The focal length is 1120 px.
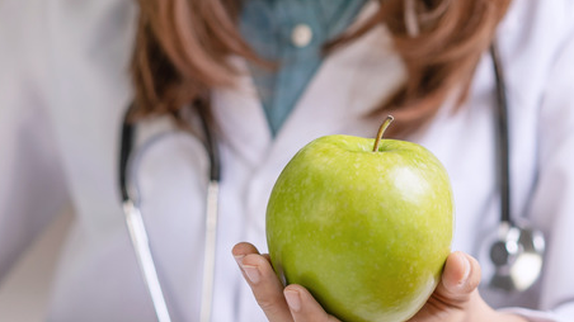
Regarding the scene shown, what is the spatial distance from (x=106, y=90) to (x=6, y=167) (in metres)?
0.17

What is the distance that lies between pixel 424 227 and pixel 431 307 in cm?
9

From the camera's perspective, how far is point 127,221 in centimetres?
117

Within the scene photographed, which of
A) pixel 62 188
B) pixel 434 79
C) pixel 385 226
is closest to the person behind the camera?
pixel 385 226

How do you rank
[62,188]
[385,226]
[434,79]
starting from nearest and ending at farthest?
[385,226], [434,79], [62,188]

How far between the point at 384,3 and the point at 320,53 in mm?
90

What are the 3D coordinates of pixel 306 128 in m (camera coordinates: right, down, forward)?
(0.02, -0.03, 1.14)

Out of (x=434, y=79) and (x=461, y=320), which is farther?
(x=434, y=79)

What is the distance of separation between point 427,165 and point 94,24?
2.28 ft

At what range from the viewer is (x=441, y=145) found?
44.3 inches

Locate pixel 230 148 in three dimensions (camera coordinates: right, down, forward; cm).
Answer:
(-6, -1, 117)

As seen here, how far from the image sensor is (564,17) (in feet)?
3.80

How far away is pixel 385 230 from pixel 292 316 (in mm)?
80

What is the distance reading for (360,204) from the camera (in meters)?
0.63

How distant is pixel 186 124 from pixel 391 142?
51 centimetres

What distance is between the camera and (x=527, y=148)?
1142mm

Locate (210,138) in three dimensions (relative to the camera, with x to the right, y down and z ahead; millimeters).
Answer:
(-78, -23, 1151)

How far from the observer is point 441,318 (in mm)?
704

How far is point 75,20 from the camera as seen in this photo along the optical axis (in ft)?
4.20

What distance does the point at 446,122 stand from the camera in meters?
1.13

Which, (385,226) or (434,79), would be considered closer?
(385,226)

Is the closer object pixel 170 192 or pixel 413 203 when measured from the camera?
pixel 413 203

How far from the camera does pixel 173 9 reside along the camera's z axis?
3.78ft
